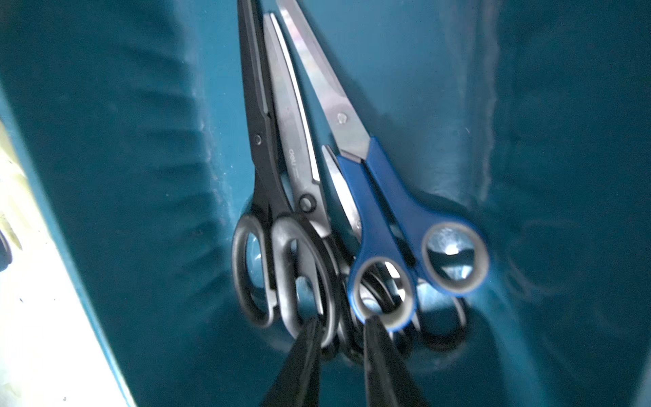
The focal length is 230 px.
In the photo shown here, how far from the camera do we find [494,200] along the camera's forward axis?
9.9 centimetres

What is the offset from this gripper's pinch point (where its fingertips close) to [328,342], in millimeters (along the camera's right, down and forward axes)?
(-1, 18, 24)

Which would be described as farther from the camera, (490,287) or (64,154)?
(490,287)

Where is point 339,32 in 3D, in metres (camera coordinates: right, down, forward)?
(0.004, -0.067, 0.098)

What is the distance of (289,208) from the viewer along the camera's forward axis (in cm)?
11.4

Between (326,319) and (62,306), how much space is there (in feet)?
0.900

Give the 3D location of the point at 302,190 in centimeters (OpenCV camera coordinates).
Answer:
(-1.3, -0.5, 11.4)

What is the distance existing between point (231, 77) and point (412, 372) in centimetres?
17.4

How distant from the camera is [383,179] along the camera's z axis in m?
0.102

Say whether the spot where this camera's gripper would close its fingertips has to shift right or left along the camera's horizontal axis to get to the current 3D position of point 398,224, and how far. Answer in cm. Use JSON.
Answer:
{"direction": "right", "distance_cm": 3.1}

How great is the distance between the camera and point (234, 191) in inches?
5.27

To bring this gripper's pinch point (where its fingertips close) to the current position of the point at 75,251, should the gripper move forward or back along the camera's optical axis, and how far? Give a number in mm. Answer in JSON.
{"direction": "back", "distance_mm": 18}

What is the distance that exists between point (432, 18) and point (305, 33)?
0.051 m

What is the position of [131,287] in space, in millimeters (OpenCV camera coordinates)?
(-81, 33, 93)

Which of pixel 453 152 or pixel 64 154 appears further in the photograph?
pixel 453 152

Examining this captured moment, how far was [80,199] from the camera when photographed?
7.8cm

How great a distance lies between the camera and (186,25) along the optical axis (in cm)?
11.1

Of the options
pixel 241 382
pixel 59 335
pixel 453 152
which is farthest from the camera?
pixel 59 335

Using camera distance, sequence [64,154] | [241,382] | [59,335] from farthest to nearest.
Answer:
[59,335] → [241,382] → [64,154]

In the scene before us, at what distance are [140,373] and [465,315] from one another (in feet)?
0.489

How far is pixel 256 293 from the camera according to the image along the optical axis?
0.469 ft

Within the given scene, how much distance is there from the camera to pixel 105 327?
0.276 feet

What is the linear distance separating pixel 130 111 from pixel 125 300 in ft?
0.232

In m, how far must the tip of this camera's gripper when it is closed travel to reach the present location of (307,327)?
0.016

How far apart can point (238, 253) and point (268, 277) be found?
0.080 ft

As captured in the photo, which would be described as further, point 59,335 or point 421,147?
point 59,335

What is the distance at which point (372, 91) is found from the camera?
10.1 cm
